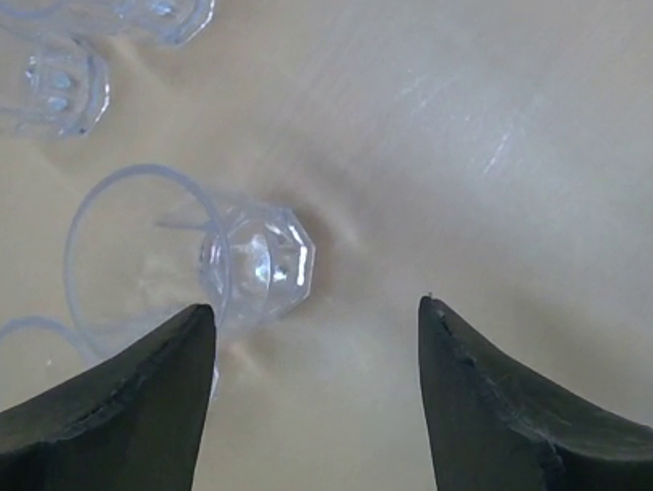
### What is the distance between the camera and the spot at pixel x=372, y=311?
23.3 cm

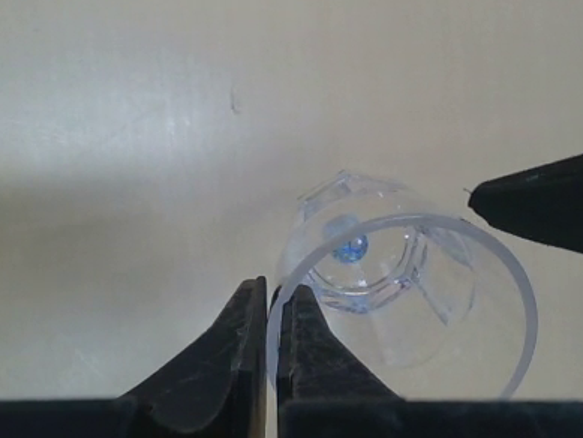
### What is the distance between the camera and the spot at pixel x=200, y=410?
7.2 cm

